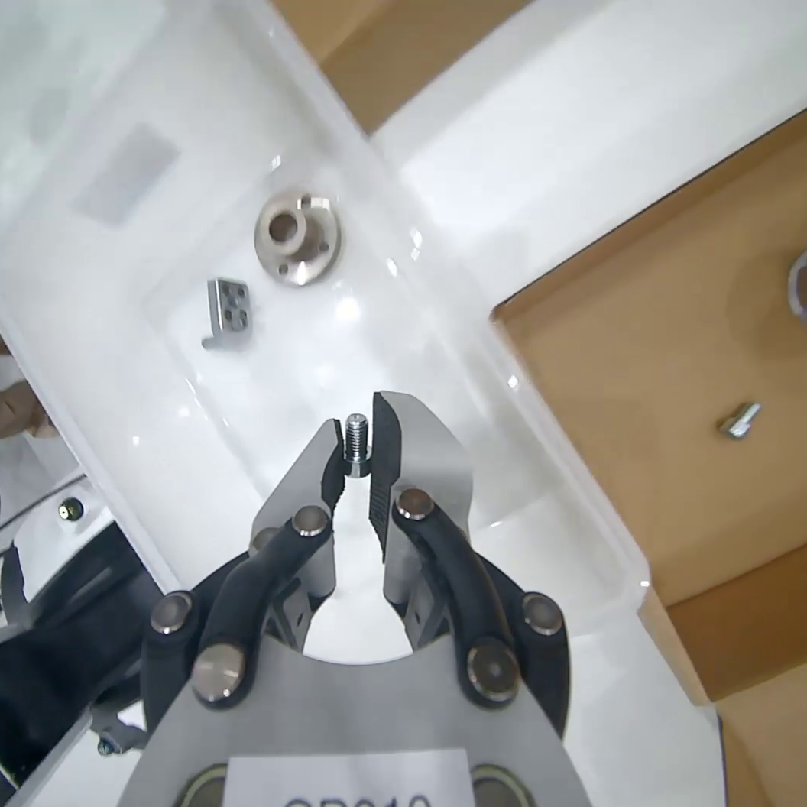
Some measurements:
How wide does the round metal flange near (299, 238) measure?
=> 5.6 centimetres or so.
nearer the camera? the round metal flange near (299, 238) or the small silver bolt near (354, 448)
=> The small silver bolt is nearer the lens.
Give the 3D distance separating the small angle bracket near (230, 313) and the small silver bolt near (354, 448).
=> 17.0 centimetres or so.
